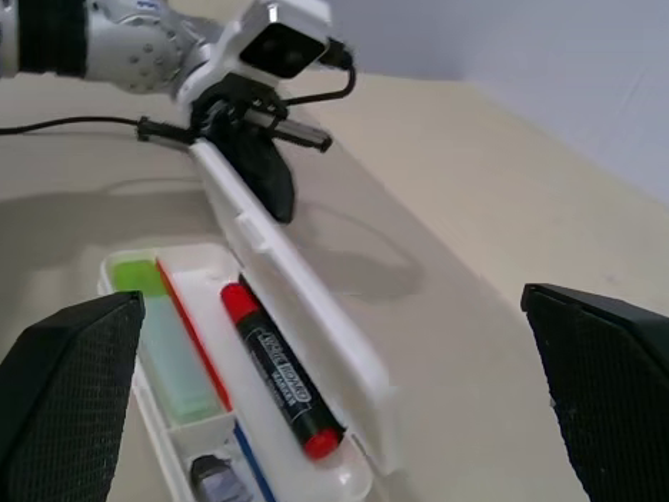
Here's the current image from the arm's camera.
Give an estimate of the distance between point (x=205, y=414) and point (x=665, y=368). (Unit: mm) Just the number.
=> 243
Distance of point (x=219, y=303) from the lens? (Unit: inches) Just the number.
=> 15.0
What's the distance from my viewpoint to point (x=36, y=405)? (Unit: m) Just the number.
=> 0.060
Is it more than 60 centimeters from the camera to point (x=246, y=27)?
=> No.
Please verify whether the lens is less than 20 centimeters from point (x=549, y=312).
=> Yes.
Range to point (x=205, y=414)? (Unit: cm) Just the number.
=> 27.8
